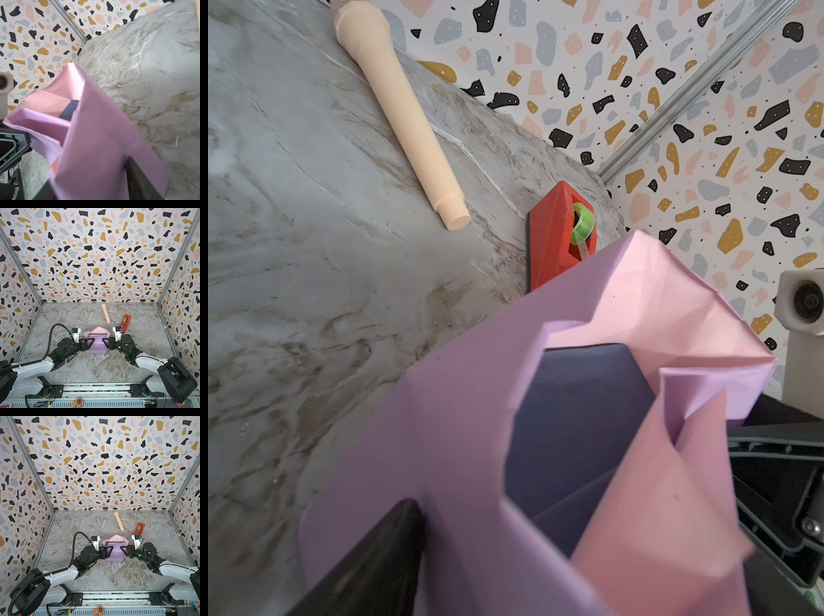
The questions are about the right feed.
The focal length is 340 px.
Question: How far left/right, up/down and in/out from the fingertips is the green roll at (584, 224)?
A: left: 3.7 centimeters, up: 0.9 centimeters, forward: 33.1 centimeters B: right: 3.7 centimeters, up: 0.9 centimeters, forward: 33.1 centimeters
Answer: B

